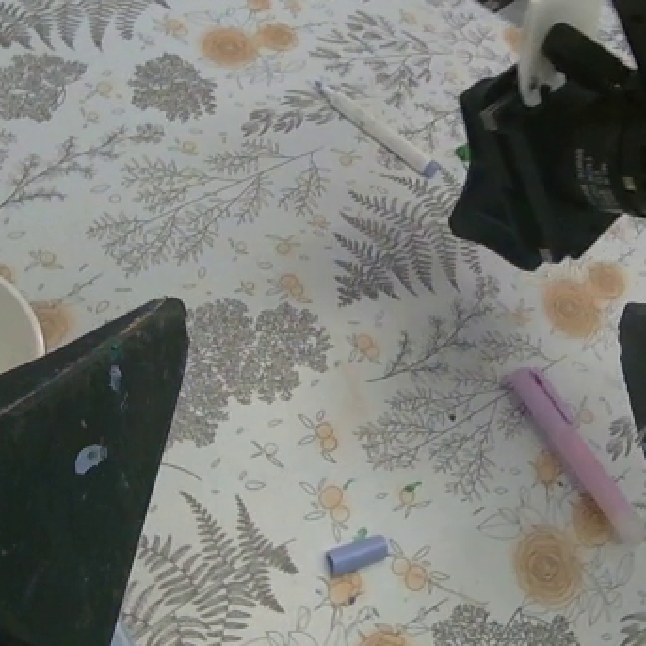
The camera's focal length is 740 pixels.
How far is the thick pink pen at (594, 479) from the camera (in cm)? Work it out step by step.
Actual size ≈ 12.1 cm
Edge pixels: (521, 370), (637, 544)
Size in pixels = √((637 - 521)² + (544 - 370)²) = 209 px
Distance from the camera = focal length × actual size / size in pixels = 740 × 12.1 / 209 = 42.8 cm
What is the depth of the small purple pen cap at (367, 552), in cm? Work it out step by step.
Actual size ≈ 3.2 cm
Edge pixels: (329, 565), (388, 545)
Size in pixels = √((388 - 329)² + (565 - 545)²) = 62 px
Distance from the camera = focal length × actual size / size in pixels = 740 × 3.2 / 62 = 38.2 cm
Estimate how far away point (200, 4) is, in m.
0.56
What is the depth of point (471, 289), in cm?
49.7
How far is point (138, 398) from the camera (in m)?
0.12
